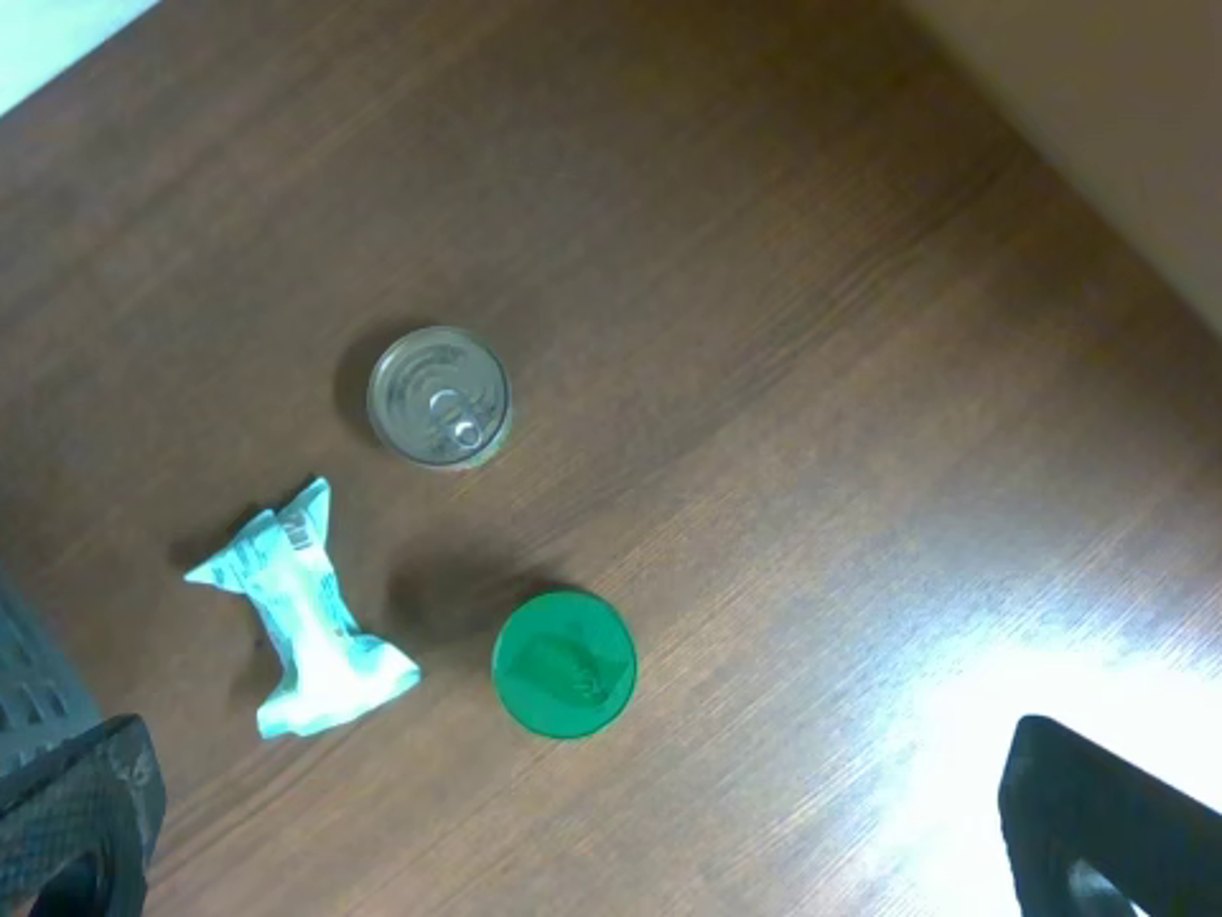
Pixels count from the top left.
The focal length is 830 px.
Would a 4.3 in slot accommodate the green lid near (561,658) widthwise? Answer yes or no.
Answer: Yes.
